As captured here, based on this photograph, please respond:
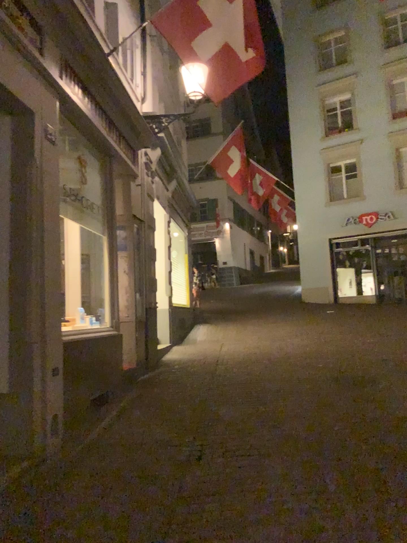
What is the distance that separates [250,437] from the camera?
4.16 meters

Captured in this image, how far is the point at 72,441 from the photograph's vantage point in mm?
4145

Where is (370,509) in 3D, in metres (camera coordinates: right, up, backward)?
(1.07, -1.55, -2.87)

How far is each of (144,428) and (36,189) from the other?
2519 mm

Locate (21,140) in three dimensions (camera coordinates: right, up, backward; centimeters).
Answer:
(-164, 113, -407)

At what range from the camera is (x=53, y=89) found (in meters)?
4.31

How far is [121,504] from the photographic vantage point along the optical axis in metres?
3.07

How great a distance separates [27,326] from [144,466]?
1532 mm

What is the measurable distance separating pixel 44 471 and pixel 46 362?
0.86 m

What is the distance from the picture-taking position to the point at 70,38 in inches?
176

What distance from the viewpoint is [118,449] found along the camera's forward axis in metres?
3.99

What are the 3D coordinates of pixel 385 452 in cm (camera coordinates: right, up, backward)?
(149, -152, -368)

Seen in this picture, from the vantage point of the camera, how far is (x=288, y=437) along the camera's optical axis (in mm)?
4082

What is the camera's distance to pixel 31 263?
13.0 feet

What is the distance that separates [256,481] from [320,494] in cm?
47

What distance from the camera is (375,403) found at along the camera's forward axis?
4867 mm
